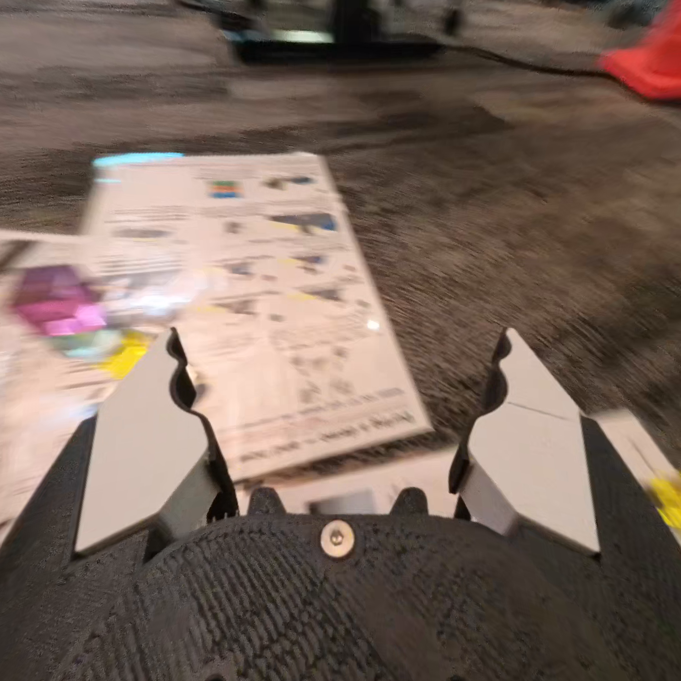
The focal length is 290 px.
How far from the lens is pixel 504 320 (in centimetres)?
30.0

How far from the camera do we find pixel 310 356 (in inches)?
9.91

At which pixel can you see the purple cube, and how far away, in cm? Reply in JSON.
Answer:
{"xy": [55, 305], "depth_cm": 12.9}

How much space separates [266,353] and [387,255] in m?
0.185

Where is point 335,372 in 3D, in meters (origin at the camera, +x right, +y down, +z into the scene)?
(-0.004, 0.028, 0.246)

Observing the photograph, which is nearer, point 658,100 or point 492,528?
point 492,528

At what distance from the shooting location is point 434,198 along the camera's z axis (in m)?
0.412

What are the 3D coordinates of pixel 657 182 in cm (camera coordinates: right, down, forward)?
(57.6, -28.6, 51.9)

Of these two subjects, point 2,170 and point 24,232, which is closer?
point 24,232

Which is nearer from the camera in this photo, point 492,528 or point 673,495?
point 492,528

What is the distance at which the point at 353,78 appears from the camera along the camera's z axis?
0.638 metres

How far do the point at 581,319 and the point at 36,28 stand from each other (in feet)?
3.710

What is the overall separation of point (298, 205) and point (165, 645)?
1.292 ft

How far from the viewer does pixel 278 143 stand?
0.449 metres

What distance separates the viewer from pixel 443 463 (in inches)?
8.46

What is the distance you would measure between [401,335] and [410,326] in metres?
0.016

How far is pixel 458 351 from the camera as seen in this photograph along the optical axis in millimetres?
273

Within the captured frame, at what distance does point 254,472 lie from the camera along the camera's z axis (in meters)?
0.197
